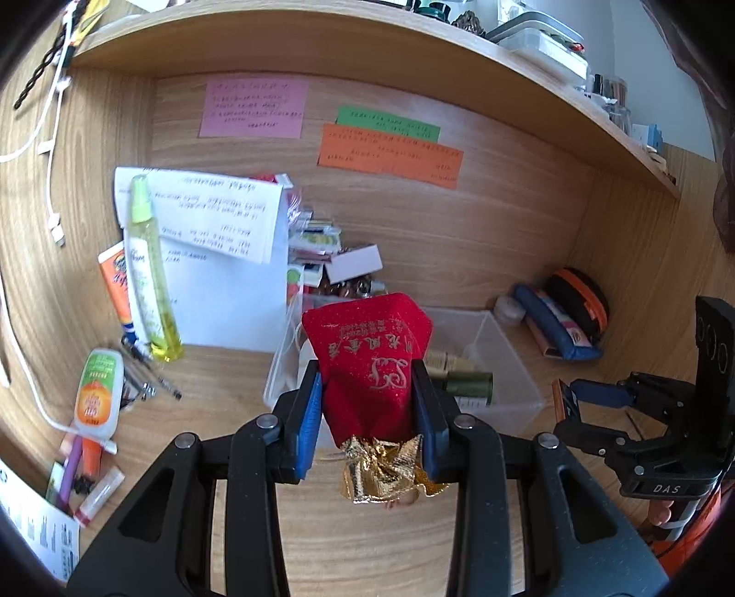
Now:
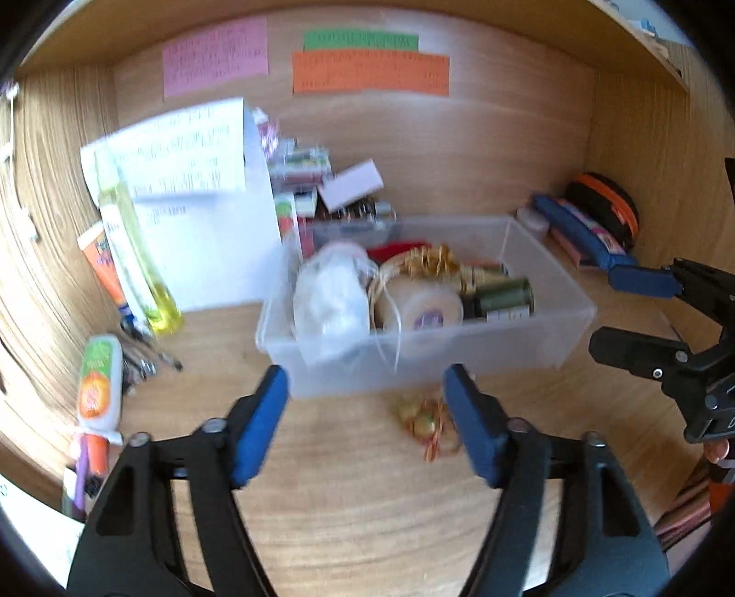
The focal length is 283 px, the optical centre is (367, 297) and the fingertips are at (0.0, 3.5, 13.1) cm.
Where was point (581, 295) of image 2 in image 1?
[535, 391]
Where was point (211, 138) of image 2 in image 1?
[247, 210]
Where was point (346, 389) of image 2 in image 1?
[329, 442]
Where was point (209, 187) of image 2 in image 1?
[237, 253]
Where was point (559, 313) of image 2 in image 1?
[512, 406]
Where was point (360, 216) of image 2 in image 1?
[356, 292]
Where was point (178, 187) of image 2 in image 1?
[208, 242]
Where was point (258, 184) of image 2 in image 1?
[277, 255]
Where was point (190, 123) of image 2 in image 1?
[230, 190]
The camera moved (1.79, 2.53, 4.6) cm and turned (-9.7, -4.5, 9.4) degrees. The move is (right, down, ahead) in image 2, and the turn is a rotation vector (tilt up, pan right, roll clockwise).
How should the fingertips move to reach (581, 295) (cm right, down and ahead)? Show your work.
Same point in image 1: (535, 391)
Lens distortion: too large to triangulate
Depth by eye ≈ 18.7 cm
Right of the camera ≈ 17.9 cm
Down from the camera ≈ -0.2 cm
From the fingertips = (right, down, depth) − fingertips = (17.9, -0.2, 18.7) − (0.0, 3.5, 13.1) = (17.9, -3.7, 5.6) cm
Between the fingers? no
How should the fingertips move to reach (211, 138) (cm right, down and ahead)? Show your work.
Same point in image 1: (247, 210)
Lens distortion: too large to triangulate
Depth by eye ≈ 15.8 cm
Right of the camera ≈ -11.3 cm
Down from the camera ≈ -11.5 cm
From the fingertips = (right, down, depth) − fingertips = (-11.3, -11.5, 15.8) − (0.0, 3.5, 13.1) = (-11.3, -15.0, 2.7) cm
Between the fingers? no
